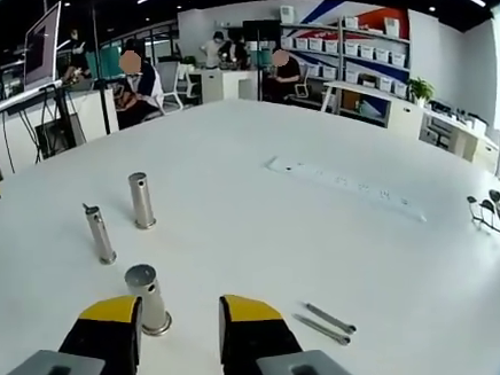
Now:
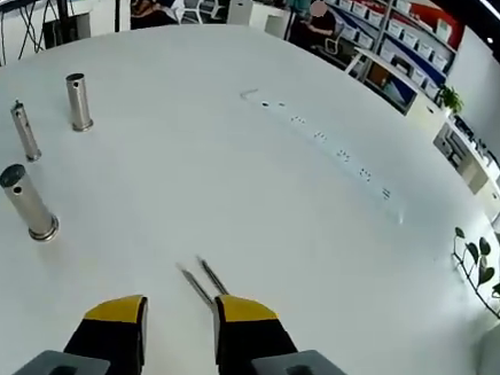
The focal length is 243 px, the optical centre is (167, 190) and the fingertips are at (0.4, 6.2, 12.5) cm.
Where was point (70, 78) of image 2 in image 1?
[133, 177]
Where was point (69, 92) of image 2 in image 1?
[132, 191]
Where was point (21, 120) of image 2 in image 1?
[98, 224]
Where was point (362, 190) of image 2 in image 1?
[388, 210]
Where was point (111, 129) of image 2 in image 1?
[175, 221]
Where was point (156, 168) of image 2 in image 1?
[232, 247]
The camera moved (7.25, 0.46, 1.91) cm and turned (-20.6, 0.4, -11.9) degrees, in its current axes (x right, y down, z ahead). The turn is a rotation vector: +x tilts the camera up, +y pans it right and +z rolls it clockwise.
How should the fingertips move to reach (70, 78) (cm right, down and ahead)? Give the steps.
Match in image 1: (133, 177)
Lens distortion: too large to triangulate
Estimated depth ≈ 21.3 cm
Right of the camera ≈ -9.8 cm
Down from the camera ≈ -11.3 cm
From the fingertips = (right, down, depth) − fingertips = (-9.8, -11.3, 21.3) − (0.4, 6.2, 12.5) = (-10.2, -17.5, 8.8) cm
If I closed now, would that point be between the fingertips? no
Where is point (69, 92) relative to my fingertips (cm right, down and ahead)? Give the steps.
Match in image 1: (132, 191)
Lens distortion: too large to triangulate
Estimated depth ≈ 22.2 cm
Right of the camera ≈ -10.2 cm
Down from the camera ≈ -10.1 cm
From the fingertips = (right, down, depth) − fingertips = (-10.2, -10.1, 22.2) − (0.4, 6.2, 12.5) = (-10.6, -16.3, 9.7) cm
If I closed now, would that point be between the fingertips? no
